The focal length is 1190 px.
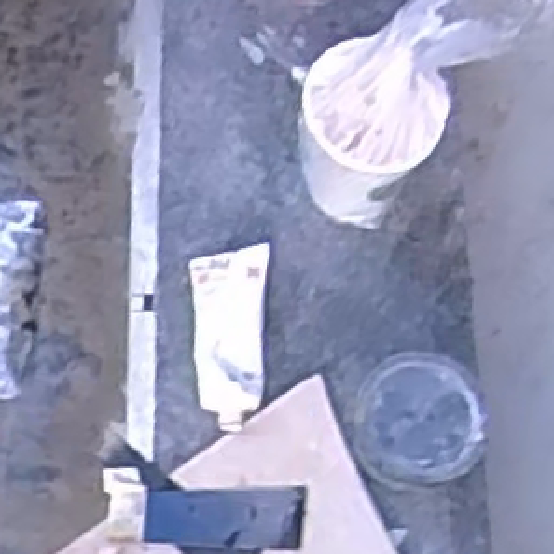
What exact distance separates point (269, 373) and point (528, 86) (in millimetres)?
596

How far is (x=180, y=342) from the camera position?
645 mm

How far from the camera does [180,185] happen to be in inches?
26.71

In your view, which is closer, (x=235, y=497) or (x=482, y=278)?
(x=235, y=497)

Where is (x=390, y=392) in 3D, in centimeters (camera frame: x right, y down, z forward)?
(5.4, 5.5, 57.6)

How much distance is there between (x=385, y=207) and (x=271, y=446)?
0.153m

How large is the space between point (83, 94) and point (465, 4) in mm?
865

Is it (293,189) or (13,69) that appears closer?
(293,189)

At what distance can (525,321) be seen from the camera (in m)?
1.051

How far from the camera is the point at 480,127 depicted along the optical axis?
1105 millimetres

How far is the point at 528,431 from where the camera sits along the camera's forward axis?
1.022m

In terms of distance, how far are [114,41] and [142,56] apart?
2.02 inches

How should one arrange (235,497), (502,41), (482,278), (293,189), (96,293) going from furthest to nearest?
1. (96,293)
2. (482,278)
3. (293,189)
4. (235,497)
5. (502,41)

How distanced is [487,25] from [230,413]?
23.3 cm

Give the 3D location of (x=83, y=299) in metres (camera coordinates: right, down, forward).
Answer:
(-0.209, 0.024, 1.268)

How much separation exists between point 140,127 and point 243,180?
0.645 metres

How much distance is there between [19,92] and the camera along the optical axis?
1346 mm

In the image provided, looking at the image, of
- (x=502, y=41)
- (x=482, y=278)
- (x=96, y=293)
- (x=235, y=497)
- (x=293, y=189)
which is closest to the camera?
(x=502, y=41)

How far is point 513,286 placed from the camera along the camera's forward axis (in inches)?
41.65

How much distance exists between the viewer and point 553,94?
3.739 ft

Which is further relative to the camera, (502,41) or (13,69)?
(13,69)

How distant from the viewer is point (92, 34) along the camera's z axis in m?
1.370

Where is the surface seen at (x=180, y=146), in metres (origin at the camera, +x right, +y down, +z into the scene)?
(-0.056, -0.076, 0.690)
